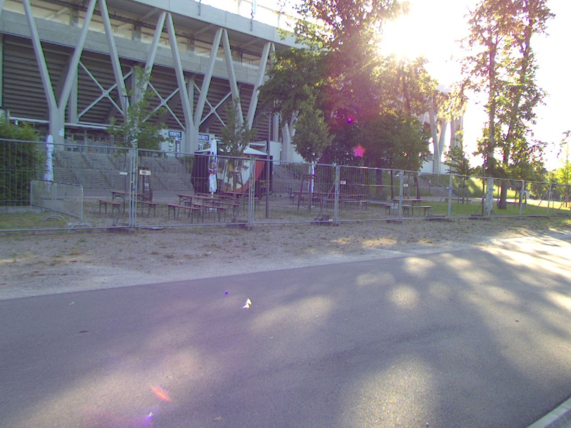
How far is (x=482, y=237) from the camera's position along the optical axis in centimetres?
1404

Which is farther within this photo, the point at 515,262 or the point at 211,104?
the point at 211,104

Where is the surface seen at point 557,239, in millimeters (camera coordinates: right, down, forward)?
(8304, 733, 14872)

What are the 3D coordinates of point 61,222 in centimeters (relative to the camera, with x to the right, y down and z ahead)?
(-574, 20, 1250)

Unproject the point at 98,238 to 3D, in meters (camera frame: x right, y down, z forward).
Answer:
(-3.93, 0.50, 10.26)

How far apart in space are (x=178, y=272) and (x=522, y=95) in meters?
32.7

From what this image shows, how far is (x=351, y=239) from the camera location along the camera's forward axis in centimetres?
1233

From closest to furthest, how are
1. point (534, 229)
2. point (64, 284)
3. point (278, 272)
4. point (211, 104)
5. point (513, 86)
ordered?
point (64, 284), point (278, 272), point (534, 229), point (513, 86), point (211, 104)

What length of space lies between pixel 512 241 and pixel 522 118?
23.6 meters

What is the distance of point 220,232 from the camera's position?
12.3 m

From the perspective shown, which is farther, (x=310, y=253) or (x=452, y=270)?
(x=310, y=253)

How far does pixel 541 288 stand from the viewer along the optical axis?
23.5 feet

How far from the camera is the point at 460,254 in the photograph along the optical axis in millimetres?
10523

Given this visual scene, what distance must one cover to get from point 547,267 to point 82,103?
2734 inches

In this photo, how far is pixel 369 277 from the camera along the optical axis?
296 inches

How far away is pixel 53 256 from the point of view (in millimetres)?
7855

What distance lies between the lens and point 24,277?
6348 mm

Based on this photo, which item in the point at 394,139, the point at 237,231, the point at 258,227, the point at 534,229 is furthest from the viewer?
the point at 394,139

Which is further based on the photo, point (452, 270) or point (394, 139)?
point (394, 139)

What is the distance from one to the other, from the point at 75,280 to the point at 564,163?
5570 centimetres

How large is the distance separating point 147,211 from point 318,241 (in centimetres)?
842

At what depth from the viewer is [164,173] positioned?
48684mm

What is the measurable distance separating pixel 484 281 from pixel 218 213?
12.1 m
